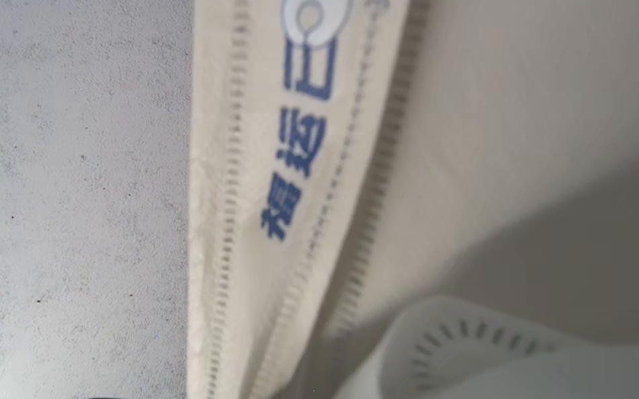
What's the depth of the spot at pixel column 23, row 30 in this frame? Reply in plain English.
Looking through the camera, the spot at pixel column 23, row 30 is about 526 mm away.
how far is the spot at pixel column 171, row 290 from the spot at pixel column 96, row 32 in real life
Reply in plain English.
The distance of the spot at pixel column 96, row 32 from the spot at pixel column 171, row 290 is about 341 mm.
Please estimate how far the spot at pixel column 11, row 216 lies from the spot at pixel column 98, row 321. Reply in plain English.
The straight-line distance between the spot at pixel column 11, row 216 and the spot at pixel column 98, row 321 is 172 mm.
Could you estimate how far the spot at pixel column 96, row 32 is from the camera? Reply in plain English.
Measured from the camera, the spot at pixel column 96, row 32 is 554 mm away.
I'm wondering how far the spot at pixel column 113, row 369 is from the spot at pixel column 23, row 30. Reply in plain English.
In the real scene, the spot at pixel column 23, row 30 and the spot at pixel column 113, row 369 are separated by 435 mm, point to point.
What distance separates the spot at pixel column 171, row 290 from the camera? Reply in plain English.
The camera's distance to the spot at pixel column 171, row 290 comes out to 586 mm.
